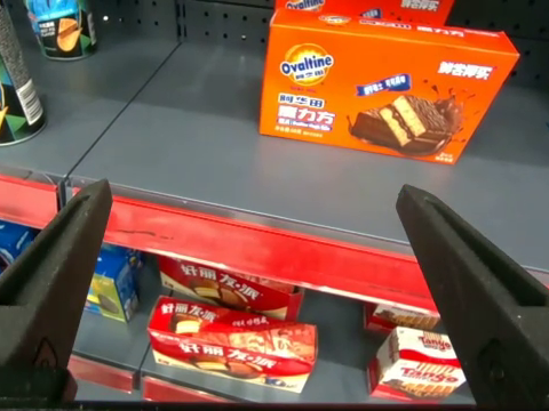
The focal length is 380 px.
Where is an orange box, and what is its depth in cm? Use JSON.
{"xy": [381, 86], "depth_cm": 29.4}
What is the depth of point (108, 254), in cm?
58.0
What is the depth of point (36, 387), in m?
0.062
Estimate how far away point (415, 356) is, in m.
0.486
